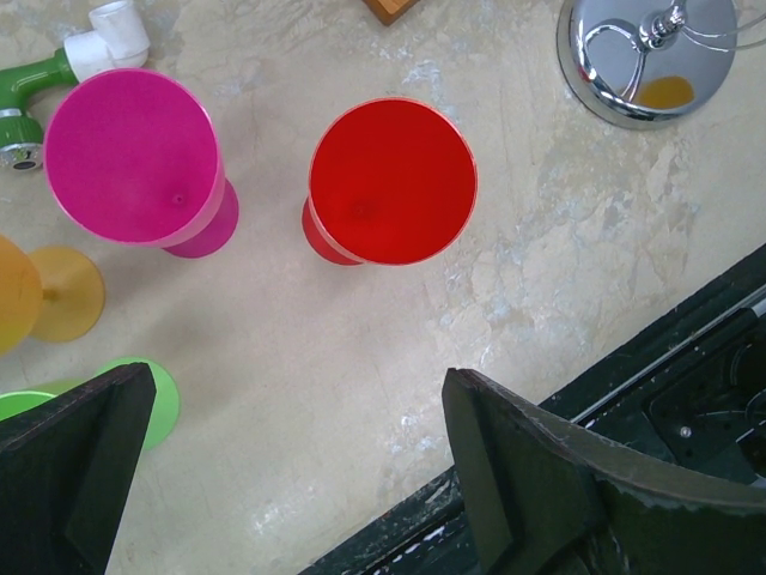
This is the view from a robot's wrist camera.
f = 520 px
[request] If a plan requires the pink cup at (x=134, y=167) to be right of the gripper in the camera view, is that requirement met?
(A) no
(B) yes
[reply] (A)
[request] Is 'go left' good advice for getting the gripper to the pink cup at (x=134, y=167), judging by the camera view?
(A) yes
(B) no
[reply] (A)
